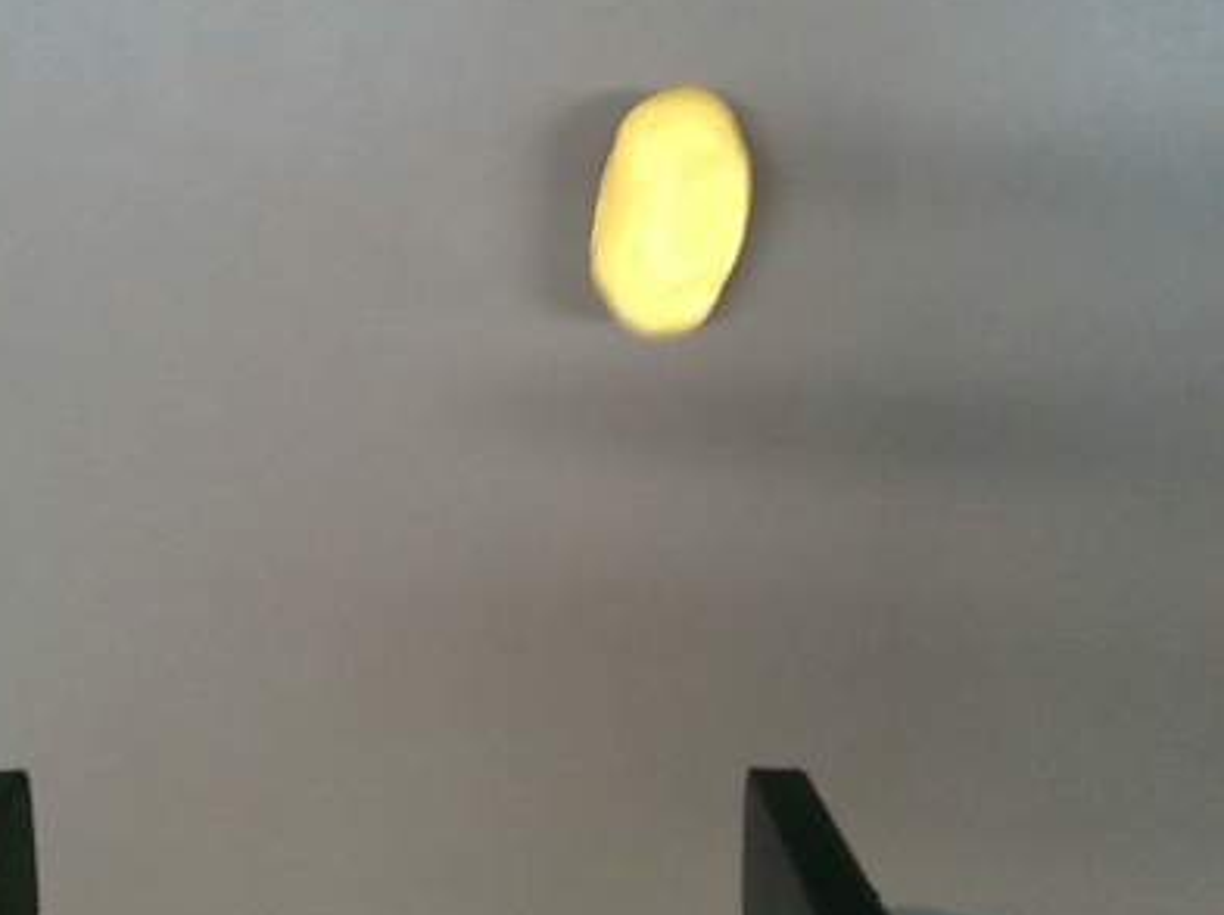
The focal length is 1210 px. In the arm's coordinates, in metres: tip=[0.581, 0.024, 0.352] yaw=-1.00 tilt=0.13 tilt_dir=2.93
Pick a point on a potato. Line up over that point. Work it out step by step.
Potato: at (674, 213)
Going straight down, the gripper lands at: (517, 392)
Offset right in the picture ~ 0.060 m
Offset up in the picture ~ 0.075 m
Picture right, in the arm's axes = (cos(yaw), sin(yaw)) = (cos(-1.00), sin(-1.00)) = (0.540, -0.841)
Picture up, in the arm's axes = (-sin(yaw), cos(yaw)) = (0.841, 0.540)
Move = offset right * picture right + offset up * picture up = 0.060 * (0.540, -0.841) + 0.075 * (0.841, 0.540) = (0.095, -0.010) m
Target = tip + move = (0.581, 0.024) + (0.095, -0.010) = (0.676, 0.014) m
Distance to move = sqrt(0.095**2 + (-0.010)**2) = 0.096 m
Already lined up (within 0.02 m)? 0.096 >= 0.02, so no
